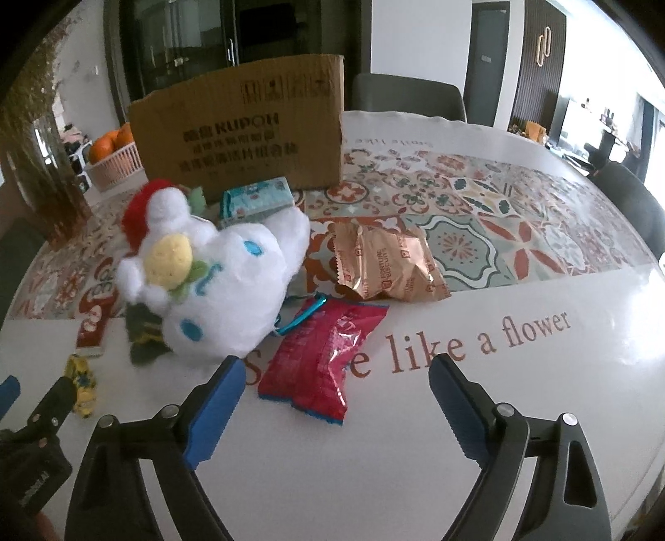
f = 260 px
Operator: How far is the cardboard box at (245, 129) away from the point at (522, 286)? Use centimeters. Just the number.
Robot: 30.1
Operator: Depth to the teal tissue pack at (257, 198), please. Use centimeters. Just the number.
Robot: 22.1
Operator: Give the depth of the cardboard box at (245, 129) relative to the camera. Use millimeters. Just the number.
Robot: 206
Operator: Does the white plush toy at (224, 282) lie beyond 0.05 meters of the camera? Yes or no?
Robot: yes
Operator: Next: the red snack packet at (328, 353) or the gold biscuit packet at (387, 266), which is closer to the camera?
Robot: red snack packet
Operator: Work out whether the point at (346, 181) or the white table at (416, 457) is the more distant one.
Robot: point at (346, 181)
